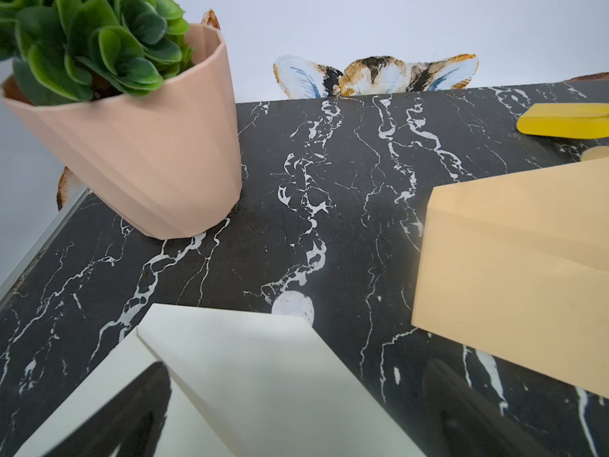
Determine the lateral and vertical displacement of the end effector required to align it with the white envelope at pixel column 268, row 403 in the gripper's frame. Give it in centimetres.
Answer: 1.7 to the left / 6.3 down
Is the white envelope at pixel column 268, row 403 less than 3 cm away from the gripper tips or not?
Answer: No
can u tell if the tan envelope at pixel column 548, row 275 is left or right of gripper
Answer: right
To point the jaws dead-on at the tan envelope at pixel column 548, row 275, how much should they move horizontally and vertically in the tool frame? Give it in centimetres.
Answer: 17.7 to the right / 2.3 down
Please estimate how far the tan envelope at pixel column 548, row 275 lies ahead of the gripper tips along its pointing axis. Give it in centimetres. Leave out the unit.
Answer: 8.7
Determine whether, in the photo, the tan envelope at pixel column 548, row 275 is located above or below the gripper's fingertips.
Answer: Above
